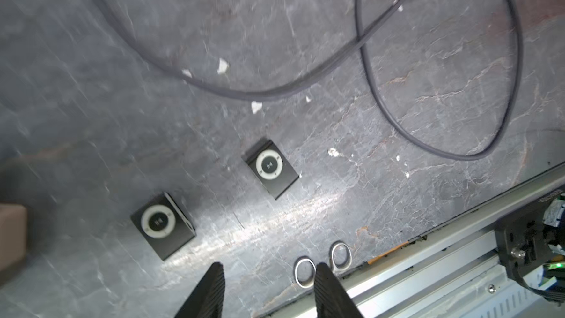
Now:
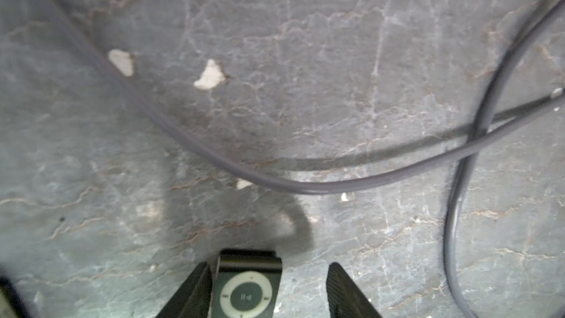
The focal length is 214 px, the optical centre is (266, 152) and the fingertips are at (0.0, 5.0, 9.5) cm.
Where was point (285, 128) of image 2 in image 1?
[263, 76]
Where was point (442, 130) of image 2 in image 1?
[342, 46]
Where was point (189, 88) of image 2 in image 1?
[216, 74]
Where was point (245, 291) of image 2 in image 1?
[268, 161]
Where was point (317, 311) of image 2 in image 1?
[324, 170]
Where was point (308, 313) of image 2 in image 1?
[320, 173]
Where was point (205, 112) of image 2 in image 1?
[226, 82]
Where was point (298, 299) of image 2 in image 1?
[310, 166]
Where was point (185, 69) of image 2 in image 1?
[212, 67]
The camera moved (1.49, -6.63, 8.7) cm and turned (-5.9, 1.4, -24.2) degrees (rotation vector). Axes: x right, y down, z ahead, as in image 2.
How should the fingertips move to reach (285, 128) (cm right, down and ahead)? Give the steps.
Same point in image 1: (263, 76)
Lens distortion: small, but non-square pixels can throw off triangulation
Depth ≈ 8.9 cm
Right of the camera = (x − centre x) × depth / focal length = (285 − 266) × 8.9 / 214 = 0.8 cm
Down from the camera = (y − centre y) × depth / focal length = (128 − 152) × 8.9 / 214 = -1.0 cm
From the fingertips = (right, down, depth) − fingertips = (0.8, -1.0, 8.9) − (0.0, 5.0, 9.5) = (0.8, -6.0, -0.6) cm
Is that point where the fingertips would close? no
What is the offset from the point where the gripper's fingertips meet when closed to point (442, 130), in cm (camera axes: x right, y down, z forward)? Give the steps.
Same point in image 1: (342, 46)
Lens distortion: small, but non-square pixels can throw off triangulation
Depth ≈ 10.6 cm
Right of the camera = (x − centre x) × depth / focal length = (442 − 266) × 10.6 / 214 = 8.7 cm
Down from the camera = (y − centre y) × depth / focal length = (130 − 152) × 10.6 / 214 = -1.1 cm
From the fingertips = (right, down, depth) − fingertips = (8.7, -1.1, 10.6) − (0.0, 5.0, 9.5) = (8.7, -6.1, 1.1) cm
Is that point where the fingertips would close? no
